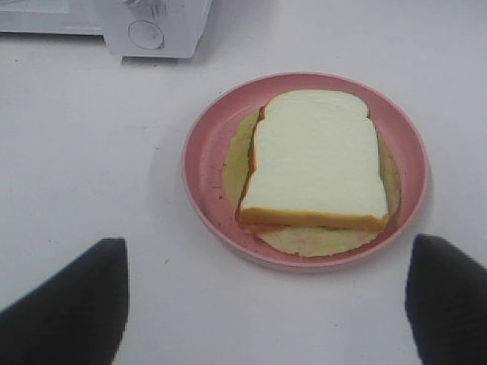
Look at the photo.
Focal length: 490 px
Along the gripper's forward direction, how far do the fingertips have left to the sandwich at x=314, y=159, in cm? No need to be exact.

26 cm forward.

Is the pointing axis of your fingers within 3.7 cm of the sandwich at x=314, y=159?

no

